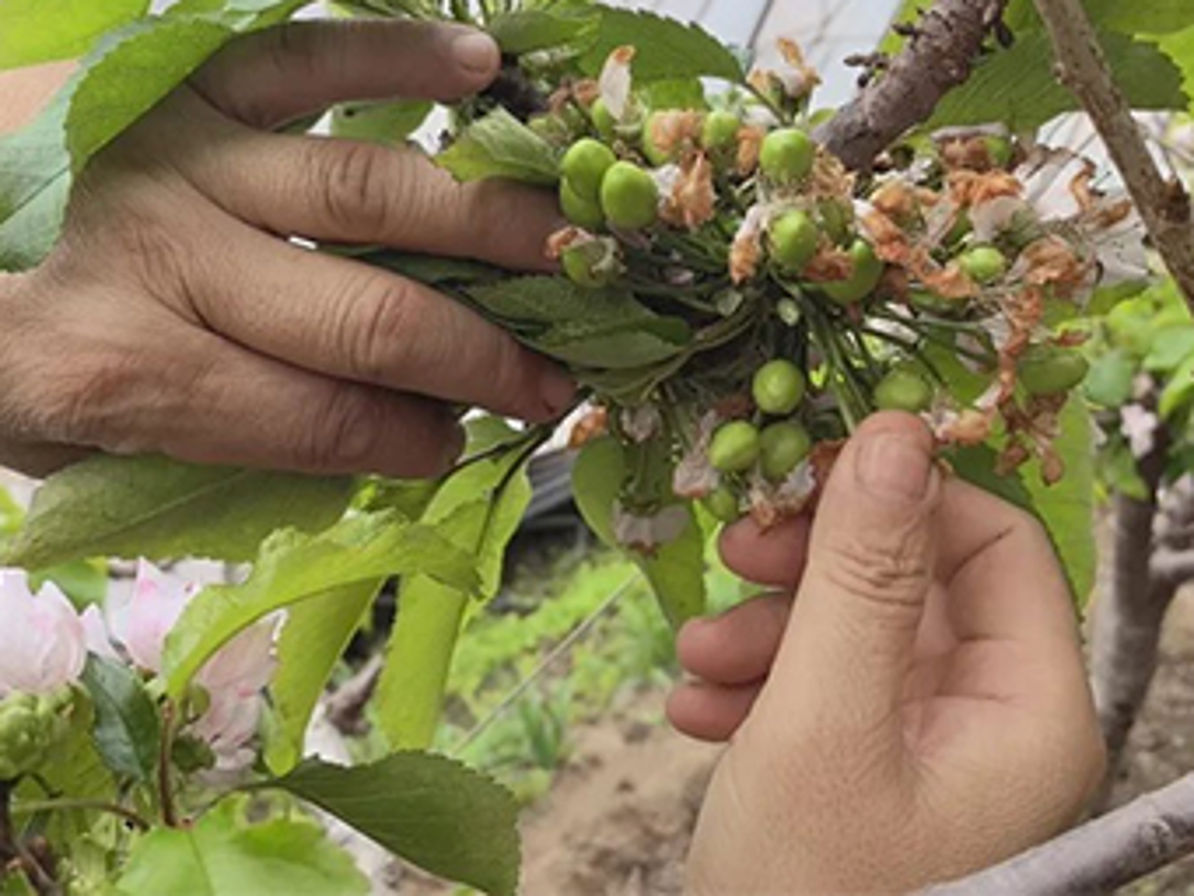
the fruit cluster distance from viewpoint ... 48.9cm
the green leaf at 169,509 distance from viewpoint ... 53.5cm
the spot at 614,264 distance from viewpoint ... 49.5cm
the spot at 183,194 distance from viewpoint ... 51.7cm
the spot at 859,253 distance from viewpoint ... 48.0cm
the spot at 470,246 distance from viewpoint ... 51.8cm
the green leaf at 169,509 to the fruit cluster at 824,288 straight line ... 14.6cm
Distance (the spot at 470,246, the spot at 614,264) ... 3.7cm
